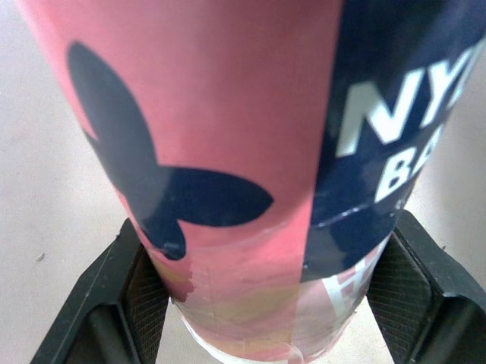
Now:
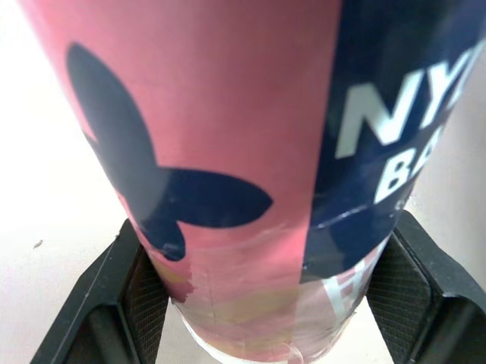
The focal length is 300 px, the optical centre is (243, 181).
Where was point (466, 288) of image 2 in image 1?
on the gripper
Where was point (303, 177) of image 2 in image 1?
moved
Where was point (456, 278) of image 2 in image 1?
on the gripper
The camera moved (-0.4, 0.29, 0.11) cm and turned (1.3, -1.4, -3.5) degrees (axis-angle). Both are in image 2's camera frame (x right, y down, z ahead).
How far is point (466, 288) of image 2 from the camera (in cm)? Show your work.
In image 1: it moves with the camera, so can't triangulate
Depth by eye ≈ 5.6 cm
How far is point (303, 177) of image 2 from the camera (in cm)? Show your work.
In image 1: it moved, so can't triangulate
Depth by eye ≈ 4.6 cm
